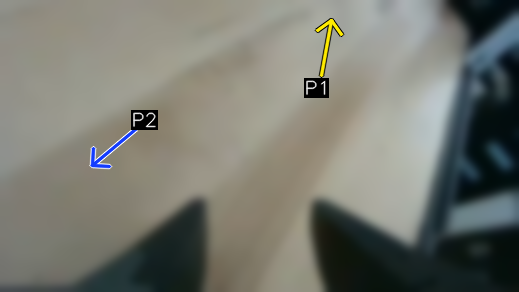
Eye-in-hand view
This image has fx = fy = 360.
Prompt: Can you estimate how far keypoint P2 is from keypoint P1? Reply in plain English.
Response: I get 0.209 meters.

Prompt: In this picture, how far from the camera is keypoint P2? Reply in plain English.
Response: Approximately 0.111 meters.

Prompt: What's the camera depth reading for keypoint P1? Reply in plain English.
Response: Around 0.263 meters.

